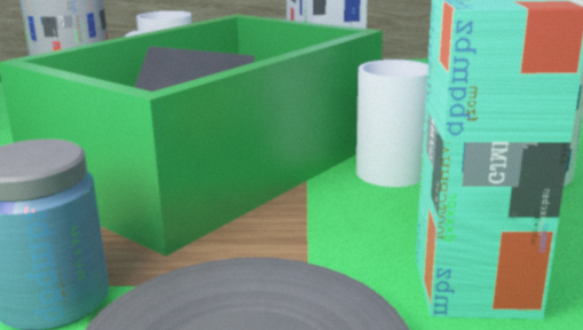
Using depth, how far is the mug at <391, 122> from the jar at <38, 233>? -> around 12.4 in
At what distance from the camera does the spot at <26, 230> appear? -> around 14.0 in
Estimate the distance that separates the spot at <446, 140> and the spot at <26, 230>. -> around 9.4 in
